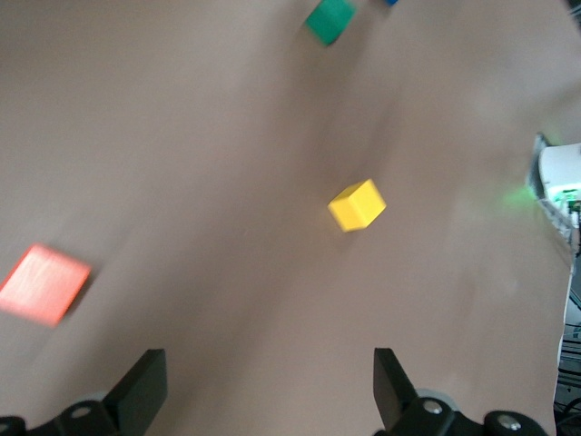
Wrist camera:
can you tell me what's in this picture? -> a few colourful blocks are spread over a plain brownish surface, with black gripper fingers at the bottom and a white device with a green glow at the right.
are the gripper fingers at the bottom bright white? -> no, they're black
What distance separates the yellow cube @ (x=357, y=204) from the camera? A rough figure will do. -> The yellow cube @ (x=357, y=204) sits 19 inches from the camera.
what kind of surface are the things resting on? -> a plain, smooth brownish surface
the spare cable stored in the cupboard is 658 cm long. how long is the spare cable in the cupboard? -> 658 cm
